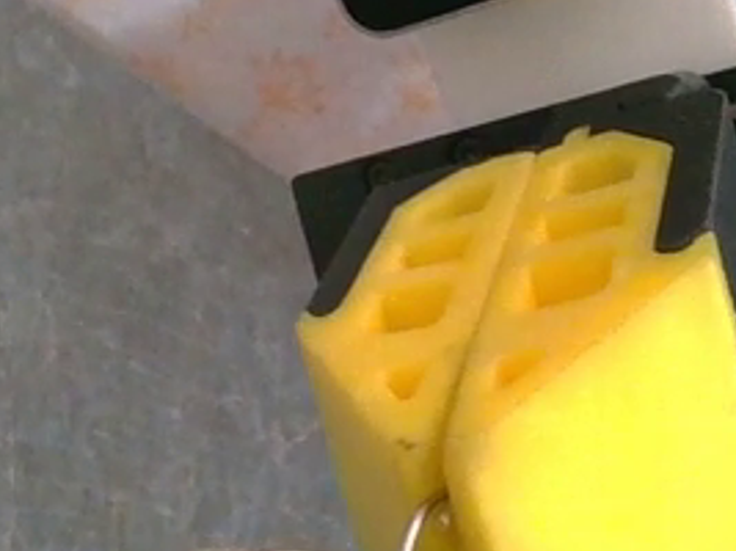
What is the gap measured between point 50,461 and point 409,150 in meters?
0.34

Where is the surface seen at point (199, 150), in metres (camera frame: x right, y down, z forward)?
(-0.104, -0.078, 0.669)

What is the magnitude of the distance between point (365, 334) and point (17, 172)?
47.4 centimetres

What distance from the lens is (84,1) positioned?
27.41 inches

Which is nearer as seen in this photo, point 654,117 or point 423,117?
point 654,117

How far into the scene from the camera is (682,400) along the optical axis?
0.341 ft

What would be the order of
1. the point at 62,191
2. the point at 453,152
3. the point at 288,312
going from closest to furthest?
the point at 453,152
the point at 62,191
the point at 288,312

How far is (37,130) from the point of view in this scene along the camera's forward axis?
58.4cm

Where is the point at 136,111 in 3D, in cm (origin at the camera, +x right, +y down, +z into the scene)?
(-13.9, -9.9, 65.2)

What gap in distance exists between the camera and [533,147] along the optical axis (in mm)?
158

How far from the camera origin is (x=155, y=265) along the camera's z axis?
0.58 meters

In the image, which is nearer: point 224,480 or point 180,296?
point 224,480

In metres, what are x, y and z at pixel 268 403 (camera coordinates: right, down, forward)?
(-0.052, 0.067, 0.575)

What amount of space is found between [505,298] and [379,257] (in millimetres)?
27

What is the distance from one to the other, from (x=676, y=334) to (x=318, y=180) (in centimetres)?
9.0

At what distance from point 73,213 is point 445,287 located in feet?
1.54

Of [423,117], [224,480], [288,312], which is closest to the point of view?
[224,480]

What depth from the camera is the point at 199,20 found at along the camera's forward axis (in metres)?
0.70

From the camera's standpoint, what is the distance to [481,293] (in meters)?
0.12

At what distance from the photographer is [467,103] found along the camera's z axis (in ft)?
0.58

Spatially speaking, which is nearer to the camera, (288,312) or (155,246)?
(155,246)

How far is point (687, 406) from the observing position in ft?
0.34

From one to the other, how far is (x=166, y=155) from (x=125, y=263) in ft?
0.34
